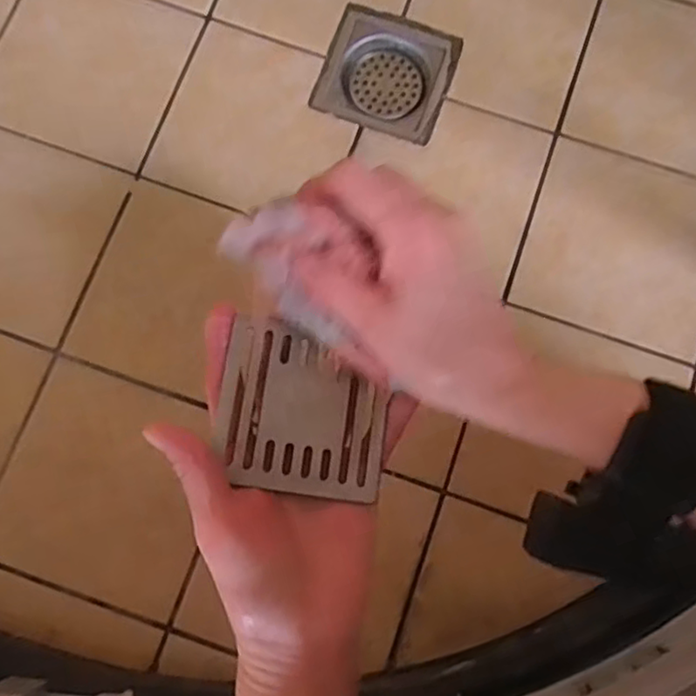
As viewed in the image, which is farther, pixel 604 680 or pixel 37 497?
pixel 37 497

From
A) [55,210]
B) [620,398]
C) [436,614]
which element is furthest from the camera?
[55,210]

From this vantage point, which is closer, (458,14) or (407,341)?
(407,341)

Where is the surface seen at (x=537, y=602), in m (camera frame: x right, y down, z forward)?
(0.127, 0.171, 0.446)

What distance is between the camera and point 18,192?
50.3cm

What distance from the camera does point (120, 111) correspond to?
52.0cm

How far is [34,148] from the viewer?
20.16 inches

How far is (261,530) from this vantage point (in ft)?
0.907

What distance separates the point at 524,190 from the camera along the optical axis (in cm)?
51.8

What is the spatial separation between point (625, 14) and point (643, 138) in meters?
0.110

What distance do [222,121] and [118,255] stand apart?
13.4 centimetres

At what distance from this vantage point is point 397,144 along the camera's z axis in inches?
20.69

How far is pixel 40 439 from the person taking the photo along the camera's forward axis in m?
0.474

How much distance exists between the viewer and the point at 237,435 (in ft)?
0.984

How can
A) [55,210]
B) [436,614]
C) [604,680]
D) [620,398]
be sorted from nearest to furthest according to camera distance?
[620,398] → [604,680] → [436,614] → [55,210]

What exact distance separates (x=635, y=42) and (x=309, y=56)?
262 millimetres

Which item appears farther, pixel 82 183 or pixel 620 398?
pixel 82 183

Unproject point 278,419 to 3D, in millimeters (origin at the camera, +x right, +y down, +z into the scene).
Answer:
(-33, 33, 308)

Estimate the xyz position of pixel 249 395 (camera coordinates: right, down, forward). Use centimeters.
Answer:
(-4.6, 2.2, 30.6)

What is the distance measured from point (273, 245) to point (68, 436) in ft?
0.892

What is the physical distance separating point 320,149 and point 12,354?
0.907ft

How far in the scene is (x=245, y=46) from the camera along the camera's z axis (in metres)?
0.534

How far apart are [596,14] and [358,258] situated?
0.398 meters
